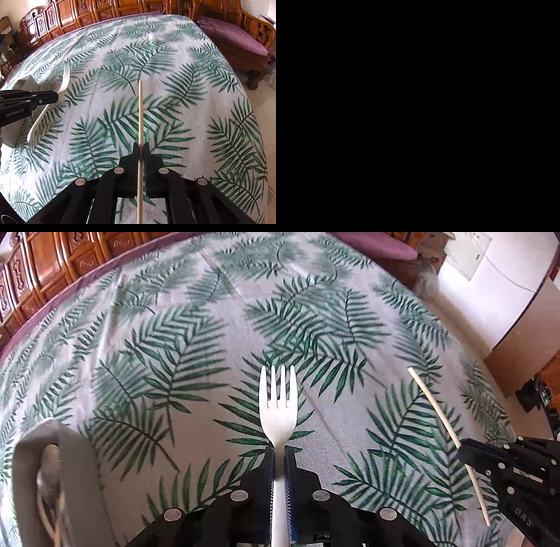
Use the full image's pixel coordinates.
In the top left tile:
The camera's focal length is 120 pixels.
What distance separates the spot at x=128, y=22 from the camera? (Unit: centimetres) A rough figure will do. 44 cm from the camera.
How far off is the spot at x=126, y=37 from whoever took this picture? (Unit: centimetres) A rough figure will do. 34 cm or so.
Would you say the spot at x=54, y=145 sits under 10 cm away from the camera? No.
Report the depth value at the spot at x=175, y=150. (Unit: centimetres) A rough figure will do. 14 cm or so.
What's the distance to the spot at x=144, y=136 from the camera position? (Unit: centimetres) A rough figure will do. The depth is 16 cm.
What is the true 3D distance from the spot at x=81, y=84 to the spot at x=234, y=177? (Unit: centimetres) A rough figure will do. About 31 cm, straight-line.
